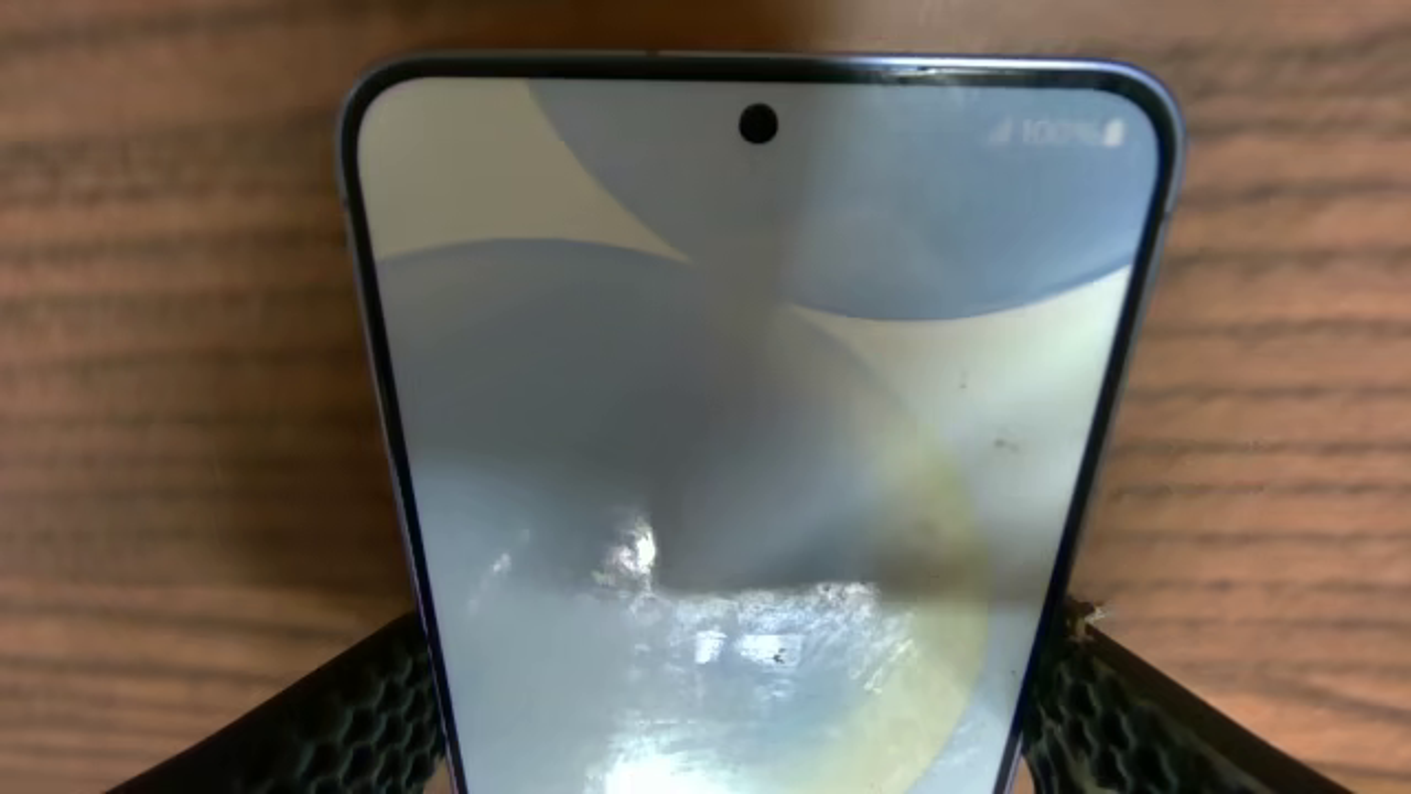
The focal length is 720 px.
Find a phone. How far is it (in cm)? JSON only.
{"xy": [752, 276], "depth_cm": 6.7}
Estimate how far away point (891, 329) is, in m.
0.070
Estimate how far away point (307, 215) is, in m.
0.076
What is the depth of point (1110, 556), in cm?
9.2
